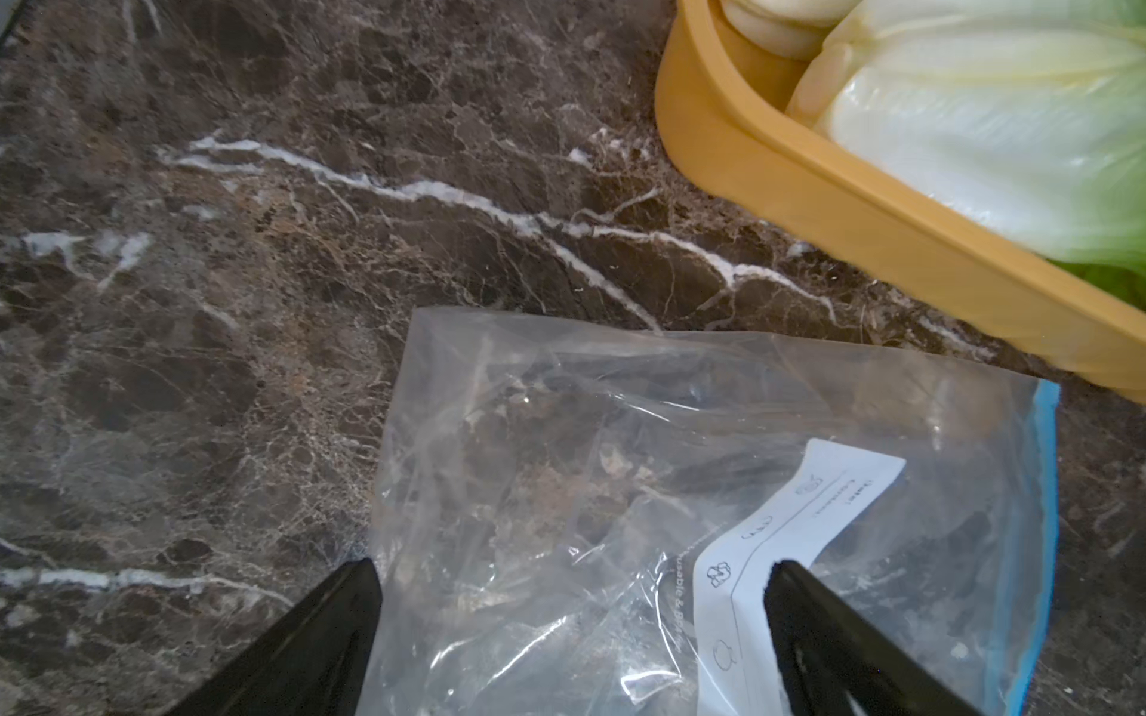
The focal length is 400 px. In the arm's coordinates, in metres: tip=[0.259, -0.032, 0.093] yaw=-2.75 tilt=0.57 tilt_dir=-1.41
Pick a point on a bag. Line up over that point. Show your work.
Bag: pixel (606, 471)
Spot straight below the gripper: (541, 494)
Error right in the image ~ 0.030 m
Error up in the image ~ 0.008 m
Image right, in the arm's axes = (cos(yaw), sin(yaw)) = (cos(-2.75), sin(-2.75)) = (-0.924, -0.382)
Image up, in the arm's axes = (-sin(yaw), cos(yaw)) = (0.382, -0.924)
Move = error right * image right + error up * image up = 0.030 * (-0.924, -0.382) + 0.008 * (0.382, -0.924) = (-0.025, -0.019) m
Goal = tip + move = (0.259, -0.032) + (-0.025, -0.019) = (0.234, -0.051) m
Distance to move = sqrt((-0.025)**2 + (-0.019)**2) = 0.031 m
Lined up to begin with (within 0.02 m)? 0.031 >= 0.02, so no
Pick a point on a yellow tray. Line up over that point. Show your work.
Yellow tray: pixel (754, 157)
Spot straight below the gripper: (541, 494)
Error right in the image ~ 0.071 m
Error up in the image ~ 0.120 m
Image right, in the arm's axes = (cos(yaw), sin(yaw)) = (cos(-2.75), sin(-2.75)) = (-0.924, -0.382)
Image up, in the arm's axes = (-sin(yaw), cos(yaw)) = (0.382, -0.924)
Move = error right * image right + error up * image up = 0.071 * (-0.924, -0.382) + 0.120 * (0.382, -0.924) = (-0.020, -0.138) m
Goal = tip + move = (0.259, -0.032) + (-0.020, -0.138) = (0.239, -0.170) m
Distance to move = sqrt((-0.020)**2 + (-0.138)**2) = 0.139 m
Lined up to begin with (within 0.02 m)? 0.139 >= 0.02, so no
